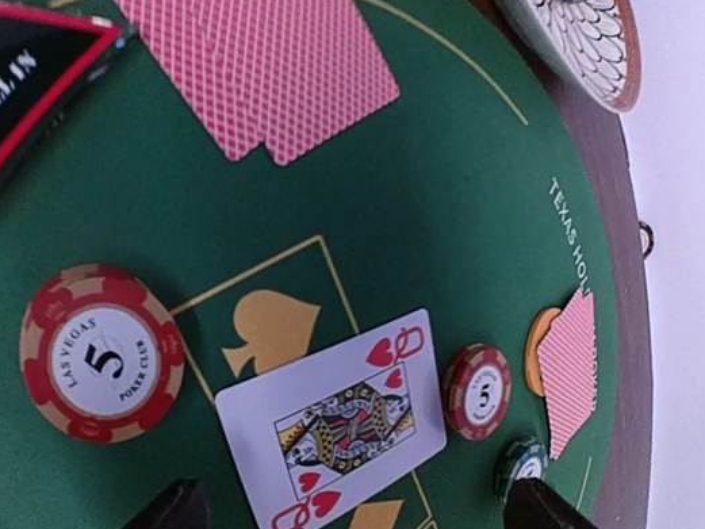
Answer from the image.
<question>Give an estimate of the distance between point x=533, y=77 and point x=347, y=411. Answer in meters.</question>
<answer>About 0.206 m apart.</answer>
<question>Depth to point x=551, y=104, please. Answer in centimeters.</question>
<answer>Somewhere near 24.4 cm.</answer>
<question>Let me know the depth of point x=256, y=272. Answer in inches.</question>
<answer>5.3 in, roughly.</answer>
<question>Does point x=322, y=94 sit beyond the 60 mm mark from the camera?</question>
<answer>yes</answer>
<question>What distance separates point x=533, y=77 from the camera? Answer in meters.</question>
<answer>Estimated at 0.234 m.</answer>
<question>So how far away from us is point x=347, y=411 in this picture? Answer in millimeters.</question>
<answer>Estimated at 153 mm.</answer>
